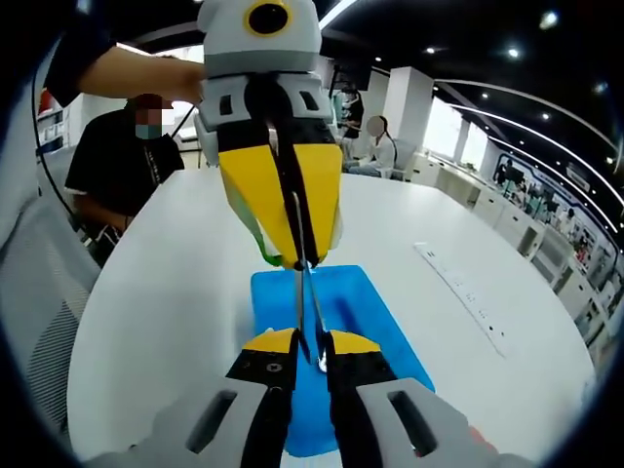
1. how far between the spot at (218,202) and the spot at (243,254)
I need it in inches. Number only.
7.5
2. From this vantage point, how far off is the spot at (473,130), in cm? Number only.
367.5
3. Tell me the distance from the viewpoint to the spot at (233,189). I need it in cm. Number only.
8.1
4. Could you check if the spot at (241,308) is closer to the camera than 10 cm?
No.
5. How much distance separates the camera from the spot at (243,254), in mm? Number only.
291
